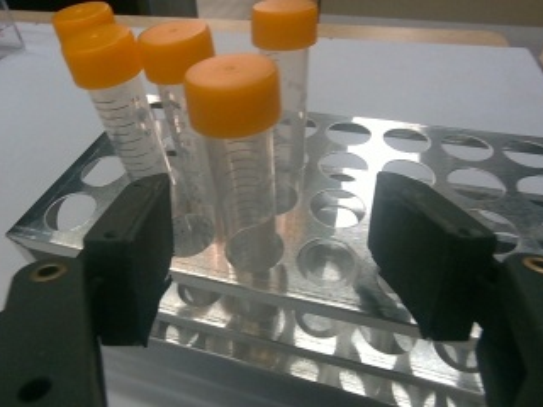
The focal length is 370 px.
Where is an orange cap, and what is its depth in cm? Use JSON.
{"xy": [175, 43], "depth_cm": 9.7}
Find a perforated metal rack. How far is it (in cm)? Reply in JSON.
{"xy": [219, 316], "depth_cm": 12.8}
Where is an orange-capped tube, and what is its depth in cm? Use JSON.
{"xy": [231, 80], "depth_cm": 7.8}
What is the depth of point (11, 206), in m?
0.25
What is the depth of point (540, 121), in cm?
28.2
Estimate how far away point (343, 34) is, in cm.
46.6
